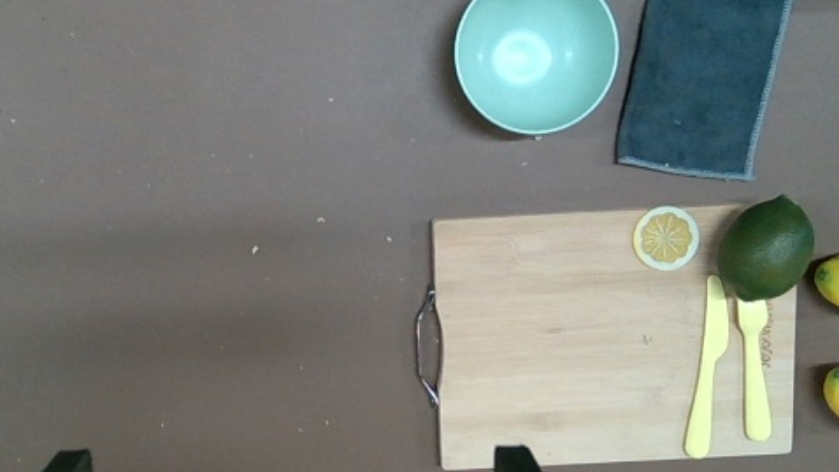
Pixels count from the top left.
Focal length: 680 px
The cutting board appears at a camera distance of 61.5 cm.
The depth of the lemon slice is 60.1 cm.
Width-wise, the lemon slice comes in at 5.8 cm.
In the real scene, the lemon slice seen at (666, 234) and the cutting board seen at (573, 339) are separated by 12.5 cm, point to point.
